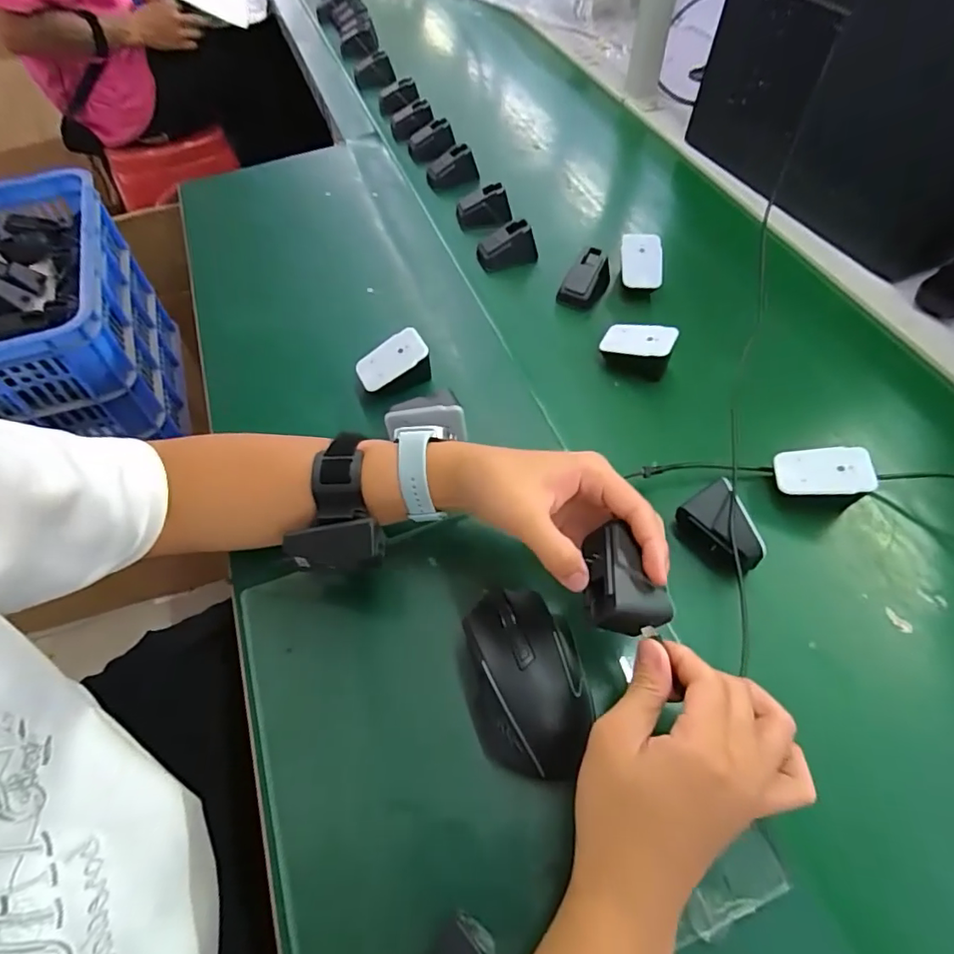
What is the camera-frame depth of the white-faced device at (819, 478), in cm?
45.4
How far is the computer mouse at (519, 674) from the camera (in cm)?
37.0
